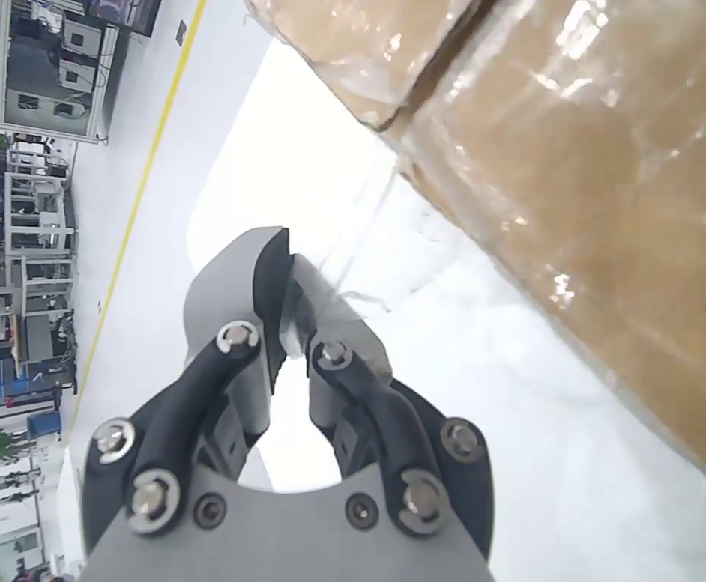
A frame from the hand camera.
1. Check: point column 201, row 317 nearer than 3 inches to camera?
No.
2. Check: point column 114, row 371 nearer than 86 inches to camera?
No.
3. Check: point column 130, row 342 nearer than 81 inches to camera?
No.
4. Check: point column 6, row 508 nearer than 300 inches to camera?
Yes.
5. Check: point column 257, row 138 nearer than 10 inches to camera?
No.
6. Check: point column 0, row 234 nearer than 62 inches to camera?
No.
